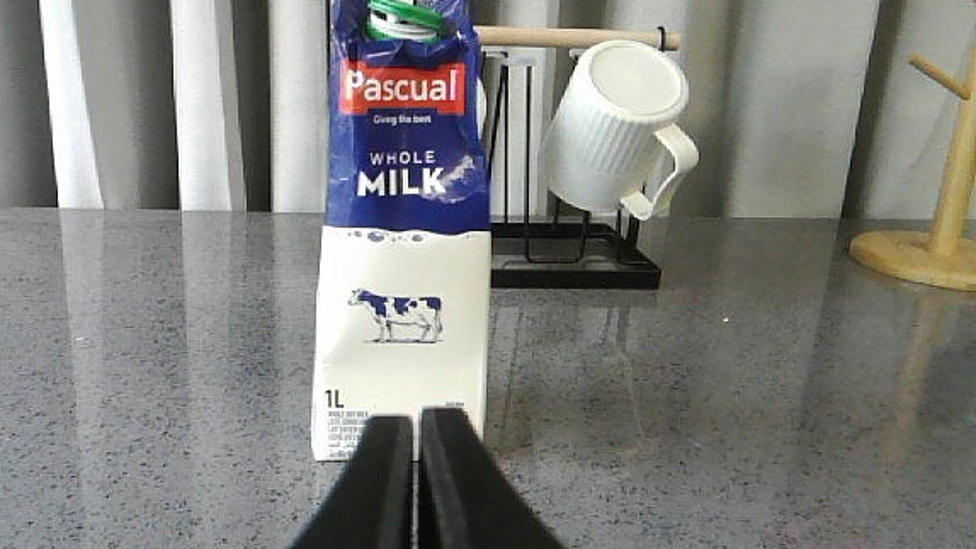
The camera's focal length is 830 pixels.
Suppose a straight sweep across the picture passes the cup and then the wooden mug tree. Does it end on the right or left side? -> right
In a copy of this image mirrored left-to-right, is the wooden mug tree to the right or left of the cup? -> left
